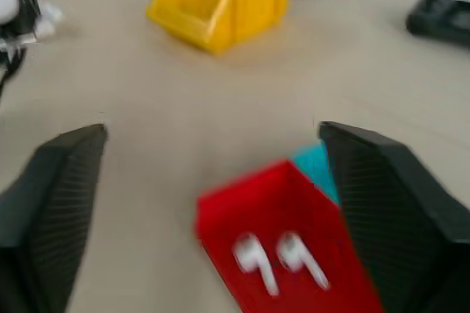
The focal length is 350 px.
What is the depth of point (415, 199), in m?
0.06
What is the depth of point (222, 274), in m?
0.21
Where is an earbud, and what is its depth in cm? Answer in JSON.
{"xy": [251, 257], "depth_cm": 21.0}
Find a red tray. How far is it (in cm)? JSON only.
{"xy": [270, 202], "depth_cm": 24.7}
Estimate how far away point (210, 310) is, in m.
0.20
